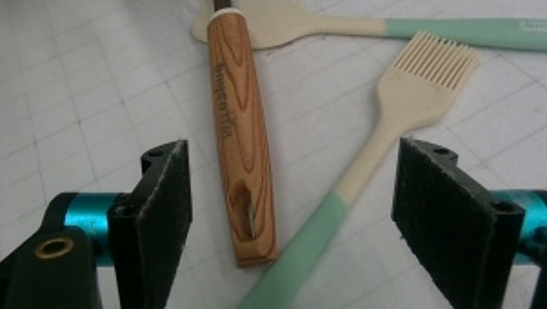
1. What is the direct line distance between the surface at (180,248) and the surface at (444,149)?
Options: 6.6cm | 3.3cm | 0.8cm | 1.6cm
6.6cm
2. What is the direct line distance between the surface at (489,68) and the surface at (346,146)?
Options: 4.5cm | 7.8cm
7.8cm
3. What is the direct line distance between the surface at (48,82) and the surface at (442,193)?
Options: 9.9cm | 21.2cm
21.2cm
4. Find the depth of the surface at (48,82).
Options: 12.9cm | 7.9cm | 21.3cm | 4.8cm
21.3cm
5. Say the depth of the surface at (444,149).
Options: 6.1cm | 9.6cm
9.6cm
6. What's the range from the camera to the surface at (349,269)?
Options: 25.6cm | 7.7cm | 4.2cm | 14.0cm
14.0cm
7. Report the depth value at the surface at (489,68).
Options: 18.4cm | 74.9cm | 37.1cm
18.4cm
